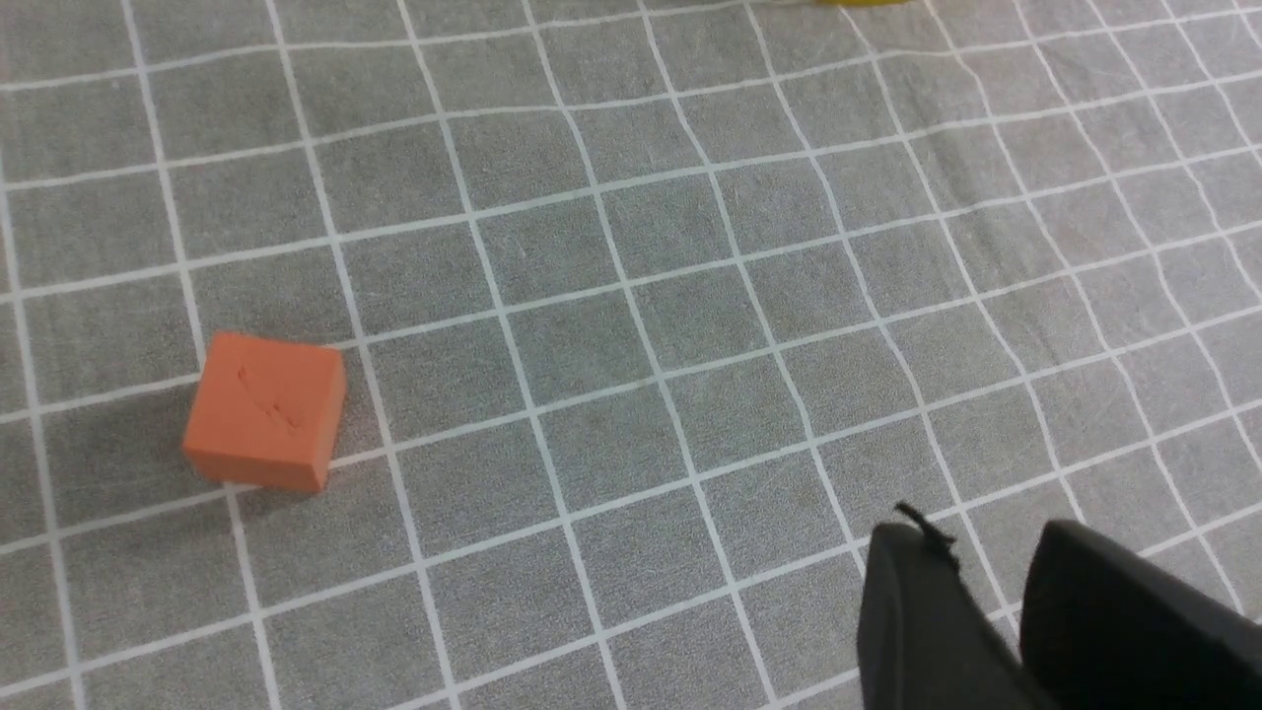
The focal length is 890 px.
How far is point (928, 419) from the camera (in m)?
0.35
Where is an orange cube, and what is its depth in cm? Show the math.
Pixel: (260, 432)
Opposite edges: (252, 483), (277, 341)
Apparent span = √((277 - 252)² + (483 - 341)²) = 144 px
Actual span ≈ 4.3 cm
Distance = focal length · actual span / apparent span = 890 · 4.3 / 144 = 26.6 cm
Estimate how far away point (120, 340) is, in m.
0.28
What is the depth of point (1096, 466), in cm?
36.0
